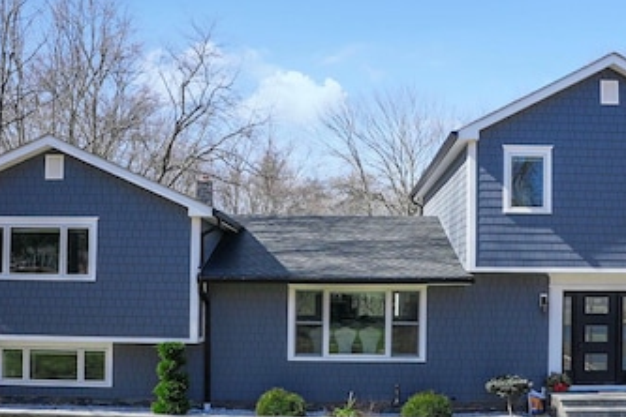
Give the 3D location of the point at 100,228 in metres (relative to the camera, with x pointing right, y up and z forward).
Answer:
(-4.08, -0.39, 13.95)

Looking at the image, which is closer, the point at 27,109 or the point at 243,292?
the point at 243,292

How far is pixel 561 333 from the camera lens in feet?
46.5

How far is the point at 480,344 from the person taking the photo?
1421 cm

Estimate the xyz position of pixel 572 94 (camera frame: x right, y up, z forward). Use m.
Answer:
(4.97, 2.16, 14.08)

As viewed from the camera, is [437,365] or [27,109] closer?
[437,365]

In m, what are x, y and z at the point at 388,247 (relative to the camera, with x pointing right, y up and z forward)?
(1.62, -0.84, 15.59)

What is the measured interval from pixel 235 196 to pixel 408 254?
2032 cm

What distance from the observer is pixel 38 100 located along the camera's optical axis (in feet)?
88.9

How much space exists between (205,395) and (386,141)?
2429 centimetres

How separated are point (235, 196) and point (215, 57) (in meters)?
7.28

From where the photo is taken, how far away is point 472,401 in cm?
1405

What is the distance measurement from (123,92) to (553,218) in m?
20.2

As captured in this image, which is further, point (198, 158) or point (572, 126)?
point (198, 158)

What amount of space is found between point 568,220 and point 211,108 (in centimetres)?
1888

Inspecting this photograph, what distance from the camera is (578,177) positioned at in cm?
1393

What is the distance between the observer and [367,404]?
1400cm

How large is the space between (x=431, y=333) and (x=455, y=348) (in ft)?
1.83

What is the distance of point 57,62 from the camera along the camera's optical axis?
28029 mm

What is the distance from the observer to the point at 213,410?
13.9 m

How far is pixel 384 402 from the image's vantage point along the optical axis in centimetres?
1403
